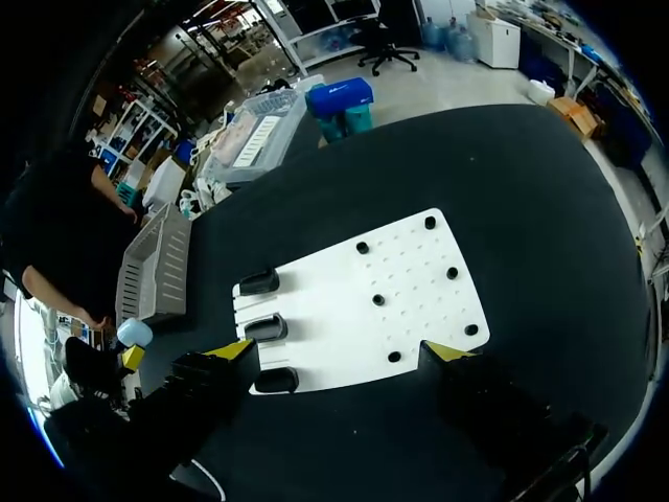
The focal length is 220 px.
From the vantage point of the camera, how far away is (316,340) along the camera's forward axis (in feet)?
0.769

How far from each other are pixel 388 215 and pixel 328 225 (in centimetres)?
7.7

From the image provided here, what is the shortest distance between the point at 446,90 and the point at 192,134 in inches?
126.80

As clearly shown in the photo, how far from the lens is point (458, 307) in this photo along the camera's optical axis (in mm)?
194

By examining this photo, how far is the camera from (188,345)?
316mm

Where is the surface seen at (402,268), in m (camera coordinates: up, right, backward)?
(-0.006, 0.067, -0.226)

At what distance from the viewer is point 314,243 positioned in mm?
281

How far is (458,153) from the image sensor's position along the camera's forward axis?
0.248m

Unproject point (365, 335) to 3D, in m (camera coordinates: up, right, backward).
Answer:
(-0.075, 0.027, -0.218)

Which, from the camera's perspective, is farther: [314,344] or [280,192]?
[280,192]

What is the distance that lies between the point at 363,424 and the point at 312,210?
10.95 inches

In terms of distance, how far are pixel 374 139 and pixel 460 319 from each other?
0.280 metres

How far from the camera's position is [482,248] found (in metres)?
0.206

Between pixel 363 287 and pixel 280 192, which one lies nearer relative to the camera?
pixel 363 287

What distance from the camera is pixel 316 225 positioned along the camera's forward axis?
11.36 inches

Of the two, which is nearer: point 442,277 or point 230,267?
point 442,277

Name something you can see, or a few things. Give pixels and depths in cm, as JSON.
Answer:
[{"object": "basket", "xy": [157, 267], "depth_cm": 29.4}, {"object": "board", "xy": [366, 302], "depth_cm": 22.8}]

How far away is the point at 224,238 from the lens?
353mm
